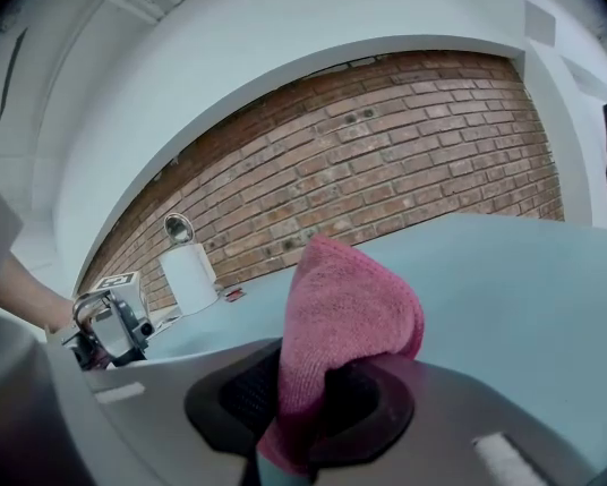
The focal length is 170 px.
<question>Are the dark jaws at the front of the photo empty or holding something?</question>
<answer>Holding something</answer>
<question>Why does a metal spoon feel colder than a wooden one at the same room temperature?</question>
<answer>Metal conducts heat away from your hand faster than wood does.</answer>
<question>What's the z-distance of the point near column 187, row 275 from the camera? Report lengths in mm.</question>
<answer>477 mm</answer>
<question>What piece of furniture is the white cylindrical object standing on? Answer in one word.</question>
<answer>Table</answer>
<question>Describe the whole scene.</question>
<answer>A dark gripper holds a pink cloth over a pale blue table. A white cylindrical object, a white box and another metallic gripper-like device are on the left, with part of a person's arm near it. Behind the table is a brick wall framed by white walls.</answer>
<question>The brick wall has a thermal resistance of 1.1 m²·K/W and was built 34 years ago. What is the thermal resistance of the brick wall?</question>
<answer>1.1 m²·K/W</answer>
